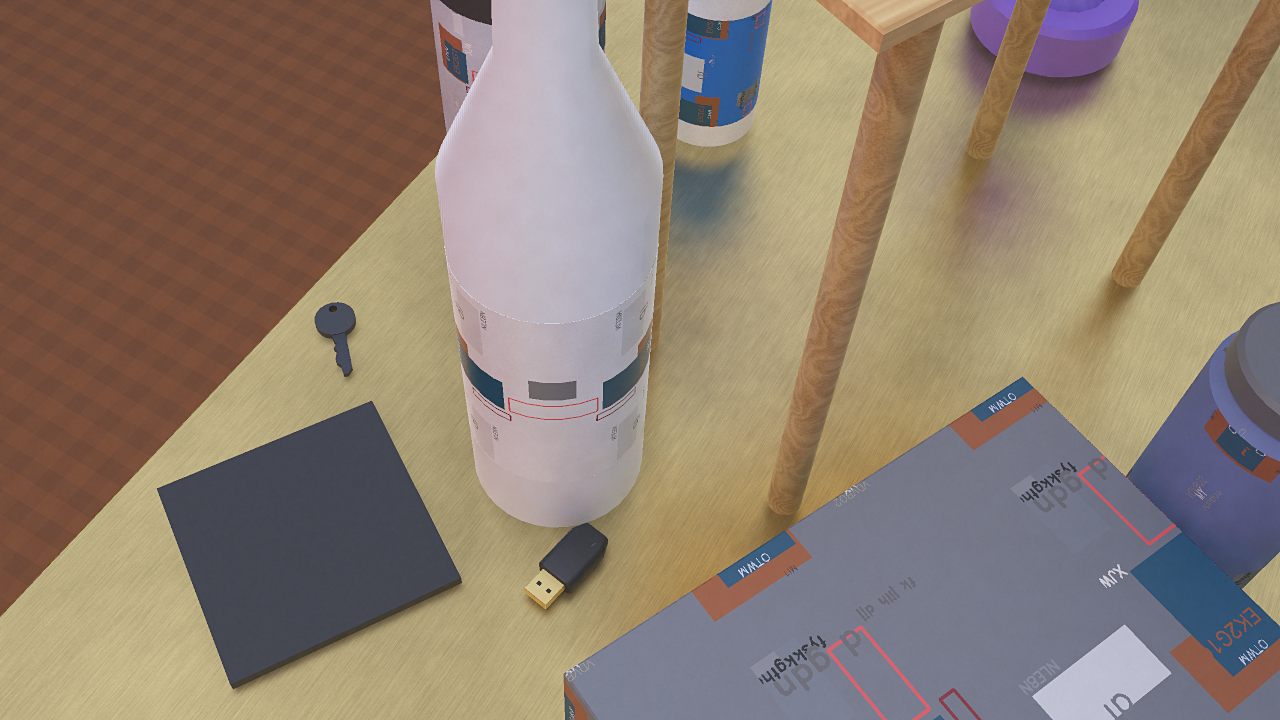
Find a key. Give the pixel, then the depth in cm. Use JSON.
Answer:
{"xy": [337, 330], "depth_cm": 60.4}

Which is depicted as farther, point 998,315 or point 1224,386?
point 998,315

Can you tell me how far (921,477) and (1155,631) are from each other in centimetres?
10.1

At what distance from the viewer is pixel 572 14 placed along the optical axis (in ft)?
1.158

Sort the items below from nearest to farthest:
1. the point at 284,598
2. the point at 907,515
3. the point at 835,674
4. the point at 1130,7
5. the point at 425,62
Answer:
the point at 835,674
the point at 907,515
the point at 284,598
the point at 1130,7
the point at 425,62

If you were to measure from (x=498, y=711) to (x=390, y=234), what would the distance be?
0.257 m

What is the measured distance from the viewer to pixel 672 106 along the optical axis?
47.8 centimetres

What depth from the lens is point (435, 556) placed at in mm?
537

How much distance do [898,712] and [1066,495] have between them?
117 millimetres

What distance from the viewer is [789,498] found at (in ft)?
1.796

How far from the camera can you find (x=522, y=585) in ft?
1.760

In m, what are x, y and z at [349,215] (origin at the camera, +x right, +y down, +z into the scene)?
(-0.394, -0.196, 1.714)

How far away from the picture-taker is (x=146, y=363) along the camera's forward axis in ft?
5.135

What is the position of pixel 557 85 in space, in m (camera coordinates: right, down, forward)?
(-0.024, -0.081, 0.371)

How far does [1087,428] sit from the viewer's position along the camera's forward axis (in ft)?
1.943

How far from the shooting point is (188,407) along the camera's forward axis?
153.1 cm

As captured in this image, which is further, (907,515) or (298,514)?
(298,514)

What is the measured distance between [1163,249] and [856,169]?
34.2 cm
